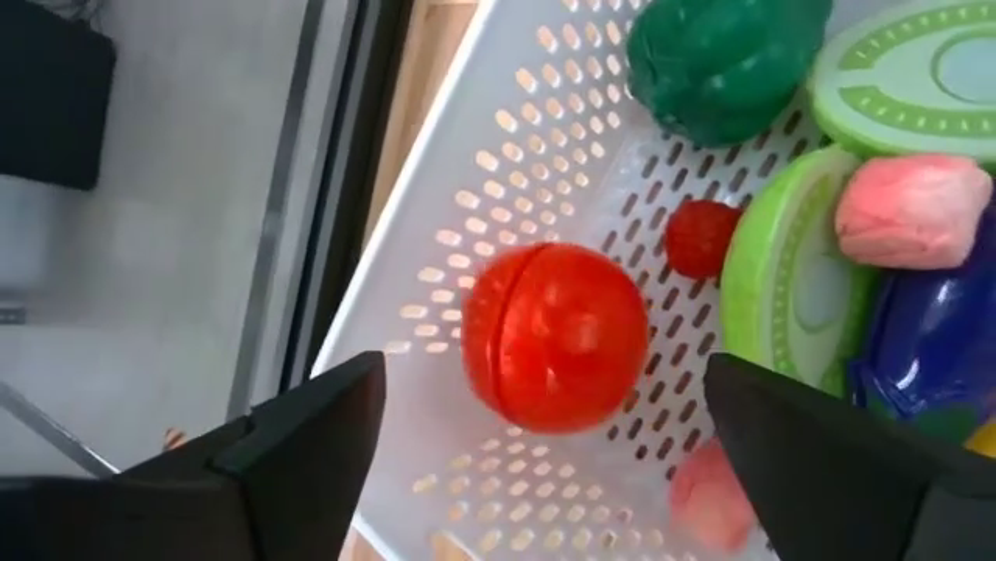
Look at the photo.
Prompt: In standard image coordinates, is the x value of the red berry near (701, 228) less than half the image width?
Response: no

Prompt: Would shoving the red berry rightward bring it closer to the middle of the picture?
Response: no

